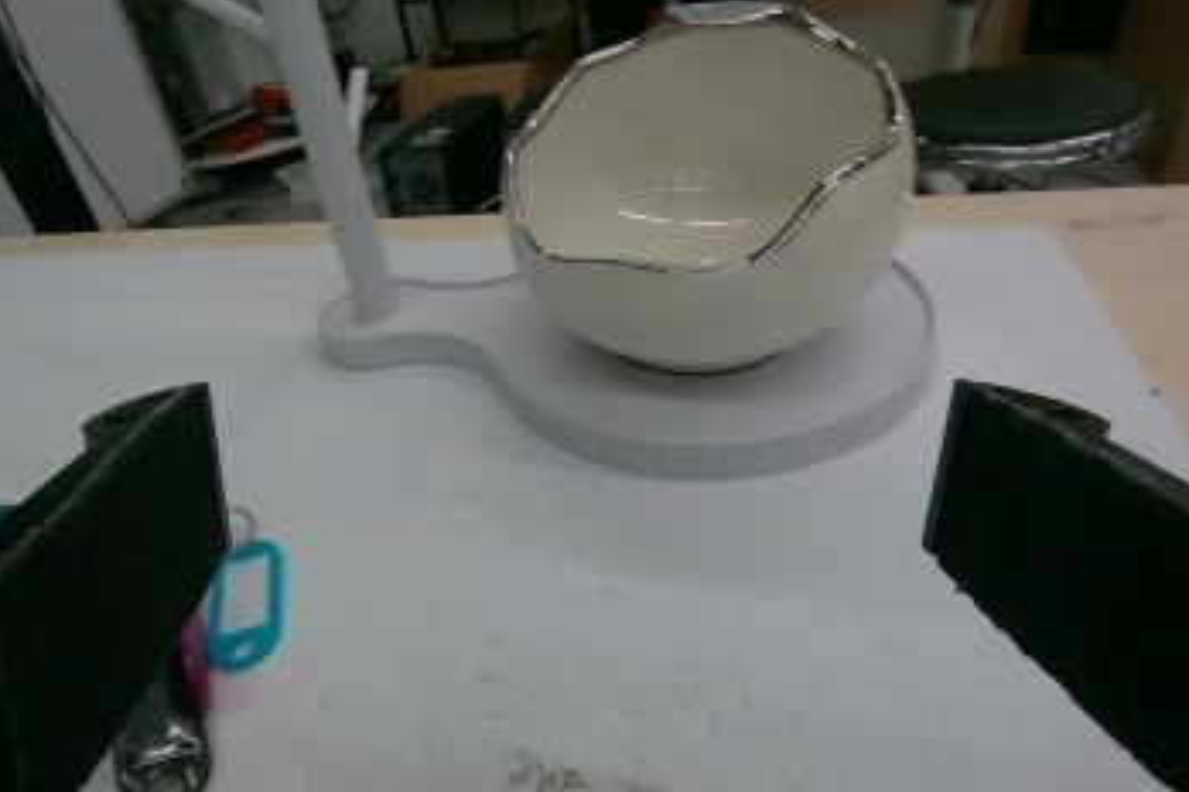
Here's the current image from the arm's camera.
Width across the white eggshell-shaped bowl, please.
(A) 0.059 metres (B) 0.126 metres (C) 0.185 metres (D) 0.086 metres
(B) 0.126 metres
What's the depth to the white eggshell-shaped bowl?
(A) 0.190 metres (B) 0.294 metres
(B) 0.294 metres
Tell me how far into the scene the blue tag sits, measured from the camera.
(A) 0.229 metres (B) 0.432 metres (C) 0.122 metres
(A) 0.229 metres
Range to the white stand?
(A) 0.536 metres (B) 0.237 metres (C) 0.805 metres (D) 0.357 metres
(B) 0.237 metres
